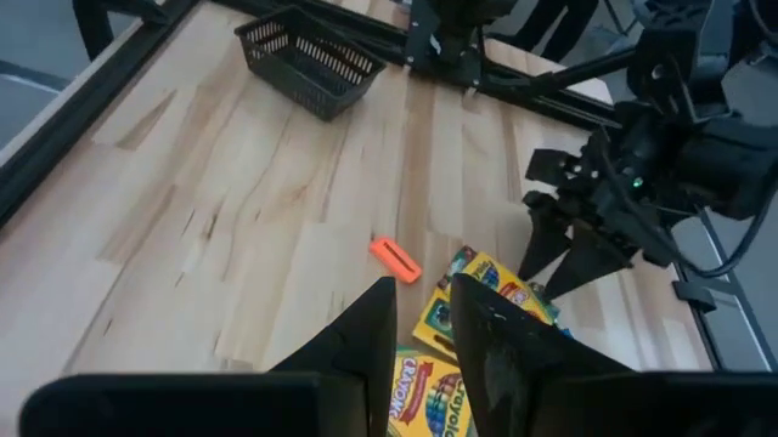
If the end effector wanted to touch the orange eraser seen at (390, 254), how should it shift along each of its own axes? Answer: It's 1.2 centimeters left, 11.2 centimeters down and 27.0 centimeters forward in the gripper's frame.
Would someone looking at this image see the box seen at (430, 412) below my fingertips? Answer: Yep.
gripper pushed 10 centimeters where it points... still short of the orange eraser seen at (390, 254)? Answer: Yep
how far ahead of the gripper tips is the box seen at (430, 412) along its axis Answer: Around 14.4 centimeters forward.
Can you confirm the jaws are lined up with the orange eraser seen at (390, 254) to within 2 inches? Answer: Nope
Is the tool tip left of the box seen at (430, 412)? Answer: Yep
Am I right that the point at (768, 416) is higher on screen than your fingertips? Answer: Nope.
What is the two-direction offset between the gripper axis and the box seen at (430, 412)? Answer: The alignment correction needed for the box seen at (430, 412) in the gripper frame is 2.0 centimeters right and 19.2 centimeters down.
